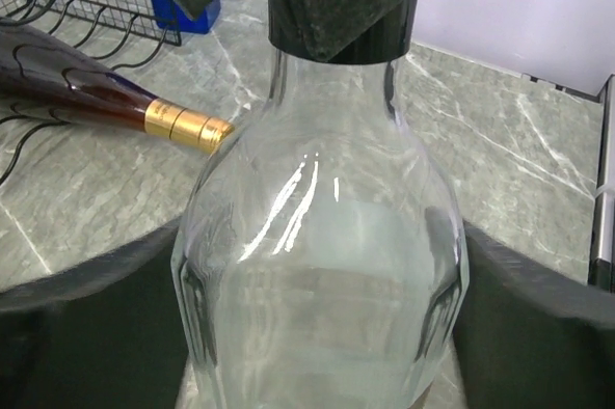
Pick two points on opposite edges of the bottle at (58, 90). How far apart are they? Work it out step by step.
Physical span ≈ 5.9 cm
Edges: (50, 117), (73, 48)
Span in the image = sqrt((73 - 50)^2 + (117 - 48)^2) = 73 px
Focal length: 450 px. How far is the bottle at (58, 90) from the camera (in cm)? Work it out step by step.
Depth = focal length * physical span / span in the image = 450 * 5.9 / 73 = 36.4 cm
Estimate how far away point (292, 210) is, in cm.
9.0
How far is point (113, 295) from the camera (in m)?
0.082
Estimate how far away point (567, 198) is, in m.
0.381
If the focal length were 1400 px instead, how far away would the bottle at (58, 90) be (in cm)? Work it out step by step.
Depth = focal length * physical span / span in the image = 1400 * 5.9 / 73 = 113.2 cm
